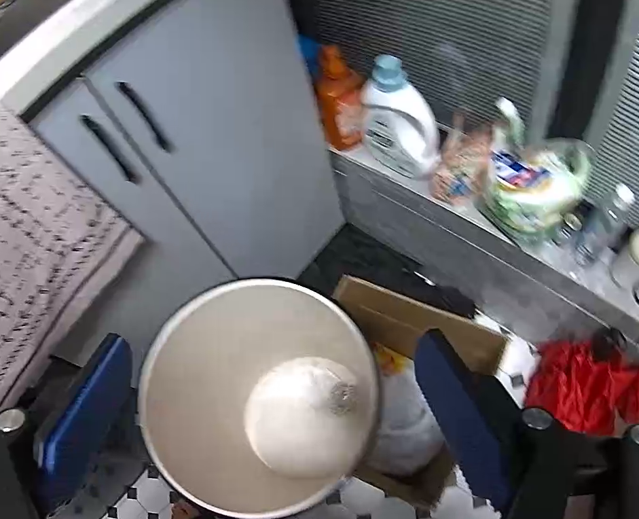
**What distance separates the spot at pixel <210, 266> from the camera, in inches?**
30.6 in

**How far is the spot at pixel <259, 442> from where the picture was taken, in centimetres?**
56.0 cm

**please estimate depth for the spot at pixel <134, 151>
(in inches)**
19.9 in

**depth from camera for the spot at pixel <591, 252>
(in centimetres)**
64.4 cm

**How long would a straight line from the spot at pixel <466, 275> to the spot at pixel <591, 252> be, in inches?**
13.8 in

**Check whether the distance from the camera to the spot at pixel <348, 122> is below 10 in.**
Nope

